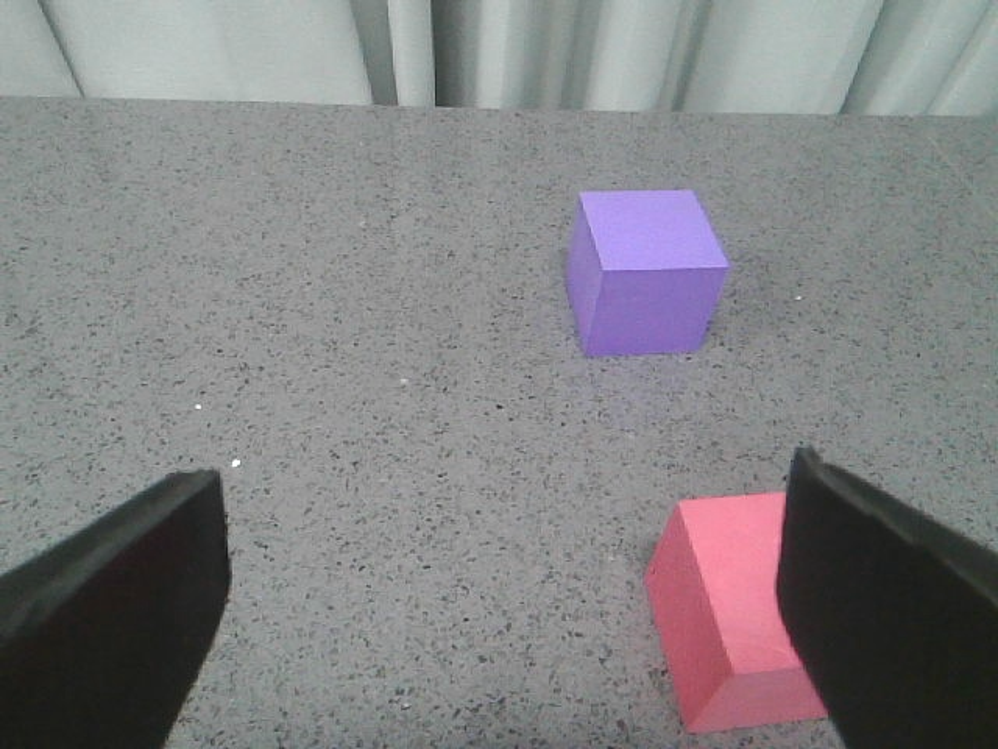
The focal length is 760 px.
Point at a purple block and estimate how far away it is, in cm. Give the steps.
Pixel: (646, 258)
Opposite edges: (647, 191), (647, 353)
Size in pixels = 353 - 191 = 162 px
Real size ≈ 8.3 cm
Depth = focal length · real size / size in pixels = 760 · 8.3 / 162 = 38.9 cm
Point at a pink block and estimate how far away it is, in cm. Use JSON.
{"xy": [739, 678], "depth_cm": 23.1}
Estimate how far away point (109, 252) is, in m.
0.43
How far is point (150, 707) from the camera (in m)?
0.08
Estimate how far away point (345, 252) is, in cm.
43.8
